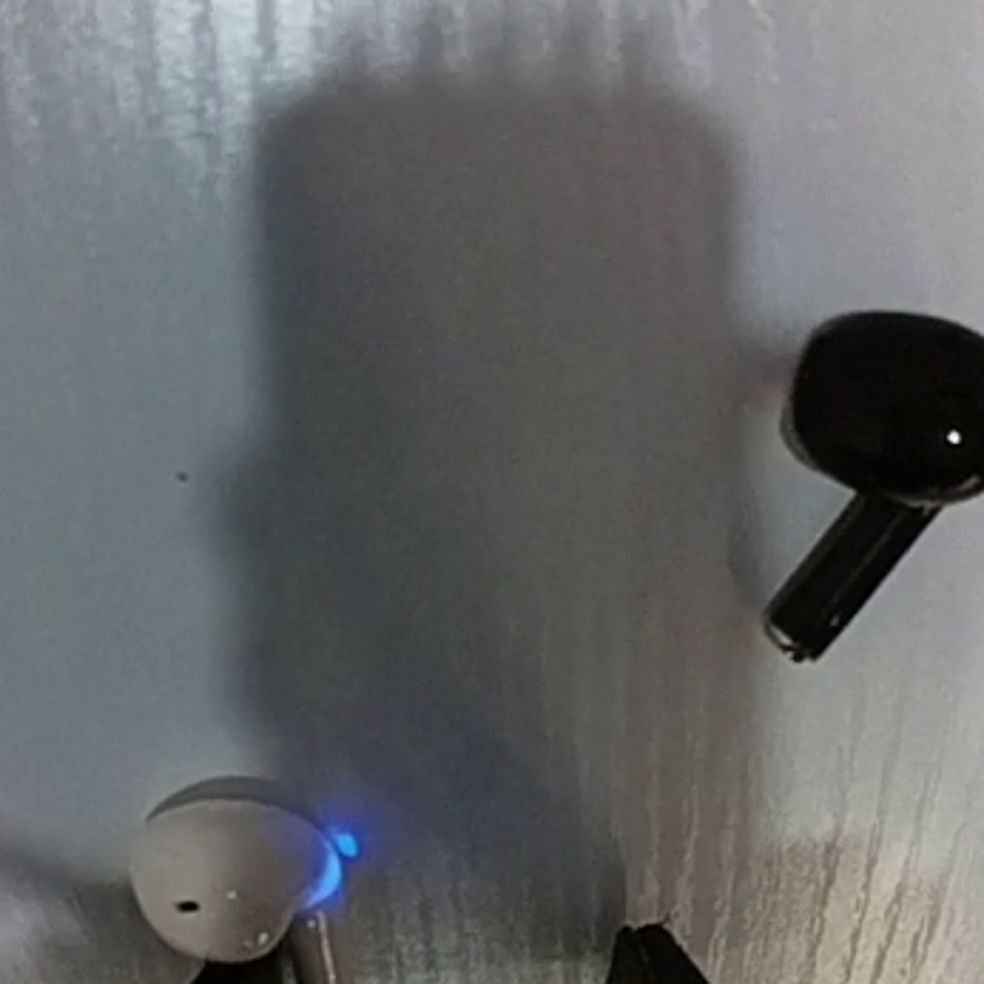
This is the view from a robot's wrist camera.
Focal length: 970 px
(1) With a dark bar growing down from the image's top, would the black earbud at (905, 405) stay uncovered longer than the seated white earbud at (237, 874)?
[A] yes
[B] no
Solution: B
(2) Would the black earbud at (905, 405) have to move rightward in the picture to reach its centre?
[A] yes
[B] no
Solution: B
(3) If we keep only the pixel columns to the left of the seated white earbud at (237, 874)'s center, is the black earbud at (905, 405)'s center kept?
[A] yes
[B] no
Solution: B
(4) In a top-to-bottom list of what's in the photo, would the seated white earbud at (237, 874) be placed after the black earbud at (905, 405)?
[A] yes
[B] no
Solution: A
